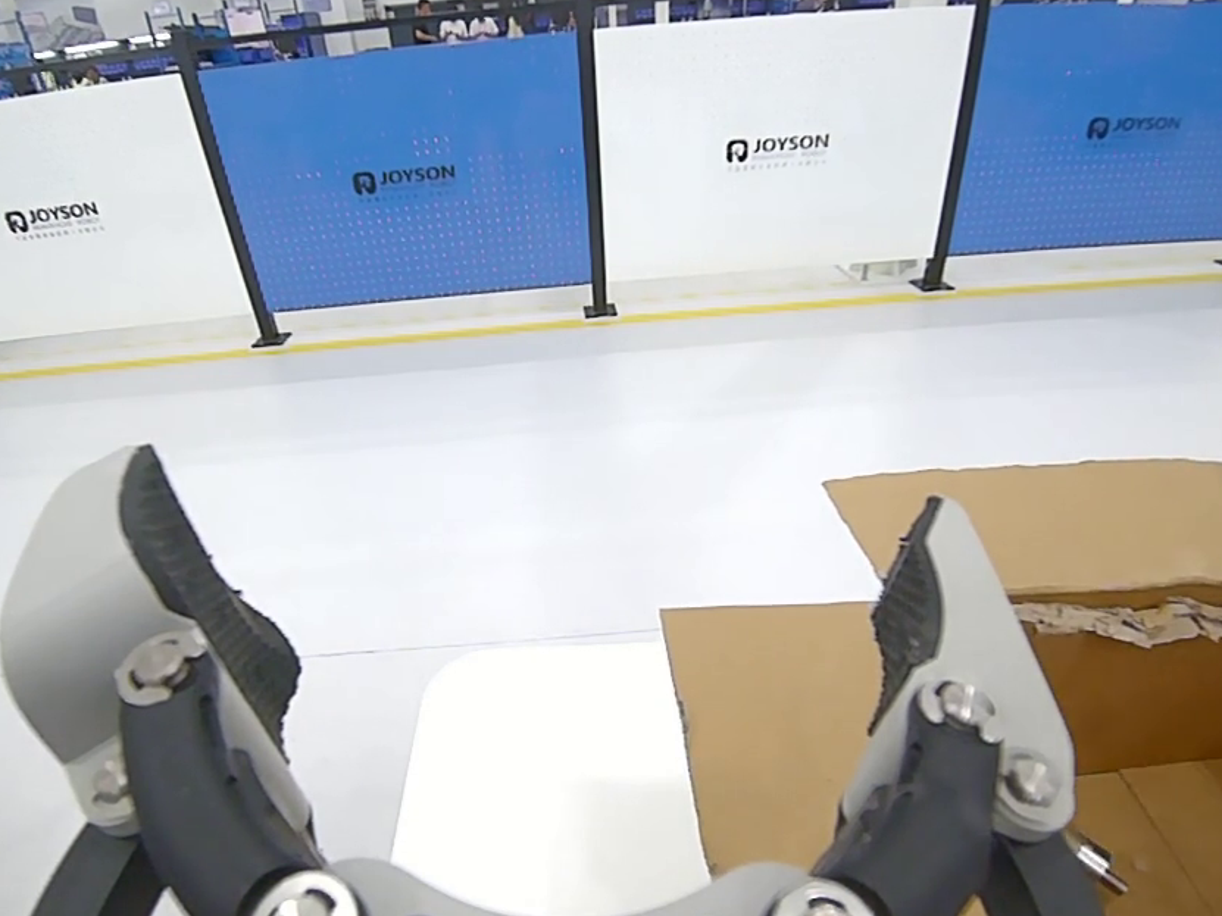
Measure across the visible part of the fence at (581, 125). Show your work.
Real span ≈ 113.7 cm
Endpoints: (572, 1), (595, 313)
Span in the image = √((595 − 572)² + (313 − 1)²) = 313 px
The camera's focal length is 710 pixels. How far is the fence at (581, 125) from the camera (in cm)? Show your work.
Distance = focal length × real span / span in the image = 710 × 113.7 / 313 = 257.9 cm
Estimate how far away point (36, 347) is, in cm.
305.4
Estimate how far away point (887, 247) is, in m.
2.912
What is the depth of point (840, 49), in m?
2.504
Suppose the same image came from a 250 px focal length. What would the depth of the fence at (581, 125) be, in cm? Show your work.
Distance = focal length × real span / span in the image = 250 × 113.7 / 313 = 90.8 cm
